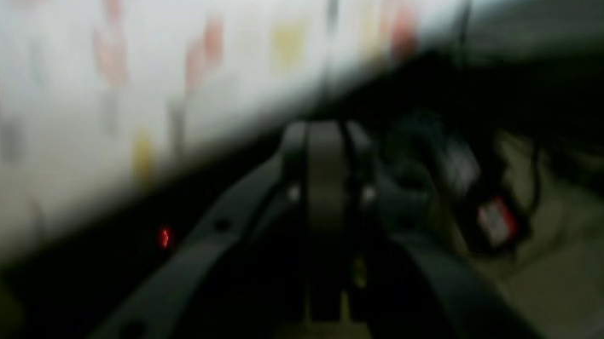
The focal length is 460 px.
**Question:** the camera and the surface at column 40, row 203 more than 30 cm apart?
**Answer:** No.

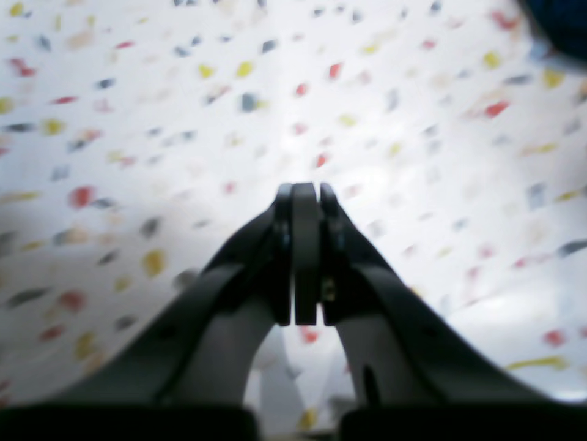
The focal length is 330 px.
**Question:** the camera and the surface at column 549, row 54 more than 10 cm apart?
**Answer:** Yes.

